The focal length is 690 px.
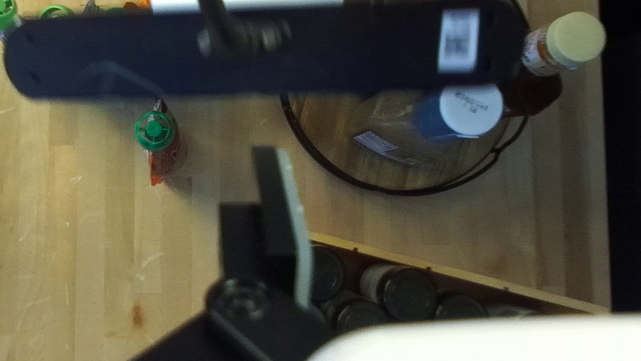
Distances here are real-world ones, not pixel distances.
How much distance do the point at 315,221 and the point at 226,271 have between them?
55.7cm

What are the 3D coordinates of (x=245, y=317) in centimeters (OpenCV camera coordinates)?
(-1.2, 2.2, 11.1)

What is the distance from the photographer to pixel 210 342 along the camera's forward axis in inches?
4.44

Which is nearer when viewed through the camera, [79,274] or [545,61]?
[545,61]

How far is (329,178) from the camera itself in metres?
0.69

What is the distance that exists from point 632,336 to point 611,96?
0.94 m

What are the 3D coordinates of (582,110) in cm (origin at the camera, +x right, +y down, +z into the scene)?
(25.6, -7.1, 74.2)

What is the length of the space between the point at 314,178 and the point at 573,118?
0.873 ft

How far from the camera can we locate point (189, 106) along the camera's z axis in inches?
26.47

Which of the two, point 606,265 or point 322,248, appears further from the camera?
point 606,265

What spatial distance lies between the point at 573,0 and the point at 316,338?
71.8 cm

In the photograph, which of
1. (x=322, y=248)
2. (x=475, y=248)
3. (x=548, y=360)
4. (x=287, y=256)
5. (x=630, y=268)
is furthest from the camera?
(x=630, y=268)

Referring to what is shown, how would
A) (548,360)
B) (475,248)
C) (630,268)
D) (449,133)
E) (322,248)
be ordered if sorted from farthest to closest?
(630,268) → (475,248) → (322,248) → (449,133) → (548,360)

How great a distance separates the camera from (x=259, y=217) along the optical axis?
136 millimetres

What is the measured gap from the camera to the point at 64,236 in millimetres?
643

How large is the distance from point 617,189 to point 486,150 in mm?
347

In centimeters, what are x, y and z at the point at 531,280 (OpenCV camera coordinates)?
(20.1, 9.7, 72.4)

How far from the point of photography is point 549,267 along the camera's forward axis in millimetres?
728

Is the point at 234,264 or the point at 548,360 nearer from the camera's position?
the point at 548,360

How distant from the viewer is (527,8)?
2.418ft

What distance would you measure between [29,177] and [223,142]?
195 millimetres

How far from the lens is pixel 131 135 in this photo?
2.164ft

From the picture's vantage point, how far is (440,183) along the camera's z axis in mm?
687
